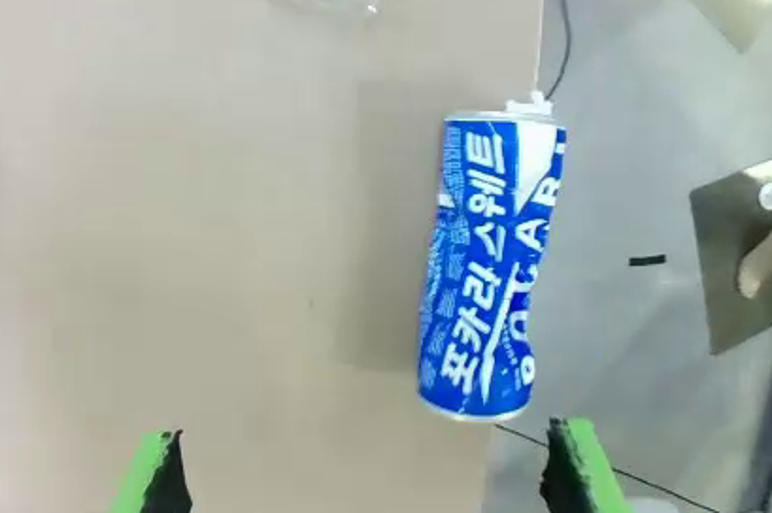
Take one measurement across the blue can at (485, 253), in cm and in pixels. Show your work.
Physical size: about 4.8 cm
Edges: (431, 246), (540, 261)
Apparent size = sqrt((540 - 431)^2 + (261 - 246)^2) = 110 px
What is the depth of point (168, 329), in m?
0.304
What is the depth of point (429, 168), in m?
0.305
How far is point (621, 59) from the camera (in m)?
1.224
